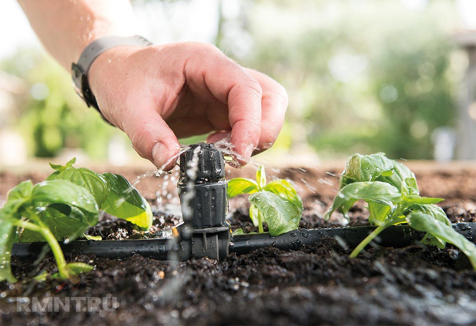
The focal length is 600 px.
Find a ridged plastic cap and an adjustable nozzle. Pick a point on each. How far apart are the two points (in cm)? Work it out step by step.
Ridged plastic cap: pixel (204, 162), depth: about 35.5 cm
Adjustable nozzle: pixel (204, 202), depth: about 35.6 cm
Difference in the image plane: about 2.4 cm
Depth difference = 35.6 - 35.5 = 0.1 cm
Straight-line distance = sqrt(difference in the image plane^2 + depth difference^2) = sqrt(2.4^2 + 0.1^2) = 2.4 cm
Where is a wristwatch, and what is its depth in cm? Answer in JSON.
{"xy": [90, 59], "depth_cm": 48.2}
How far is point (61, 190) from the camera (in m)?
0.323
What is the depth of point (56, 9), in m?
0.512
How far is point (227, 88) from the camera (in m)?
0.426
